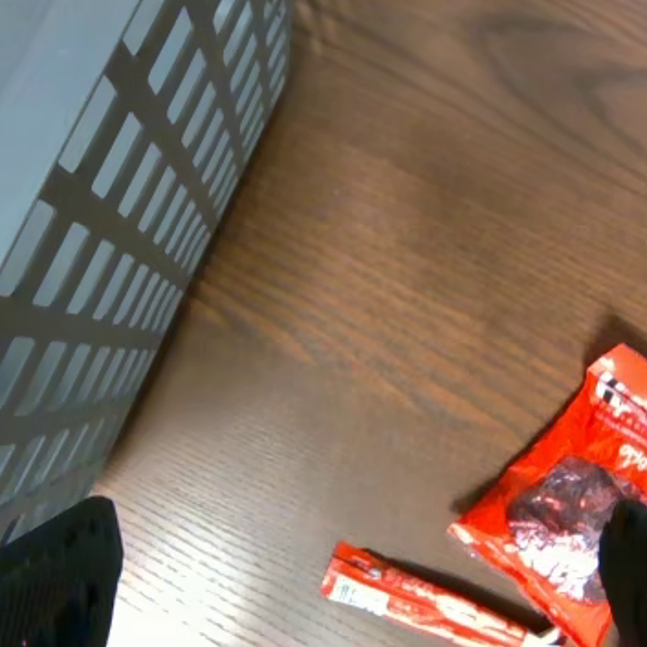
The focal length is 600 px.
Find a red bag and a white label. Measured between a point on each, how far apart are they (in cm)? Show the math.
Red bag: pixel (638, 442), depth ≈ 34.9 cm
White label: pixel (354, 594), depth ≈ 35.7 cm
Offset across the image ≈ 19.1 cm
Depth offset = 35.7 - 34.9 = 0.8 cm
Straight-line distance = √(offset across the image² + depth offset²) = √(19.1² + 0.8²) = 19.1 cm
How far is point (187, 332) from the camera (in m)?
0.380
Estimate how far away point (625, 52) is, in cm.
41.1
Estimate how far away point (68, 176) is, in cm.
15.1
